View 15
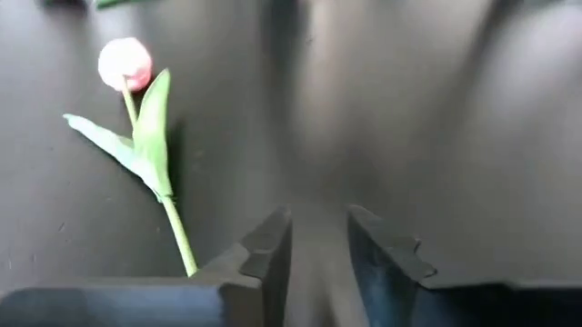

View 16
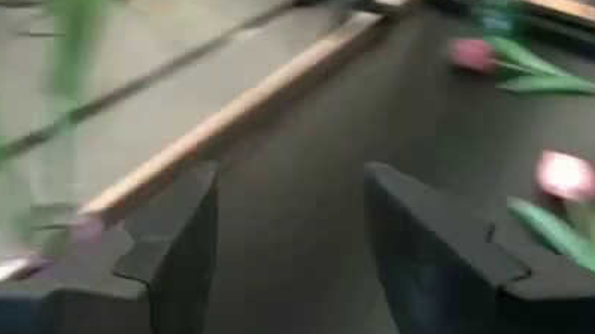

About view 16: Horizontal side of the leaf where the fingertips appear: left
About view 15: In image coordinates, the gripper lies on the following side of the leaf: right.
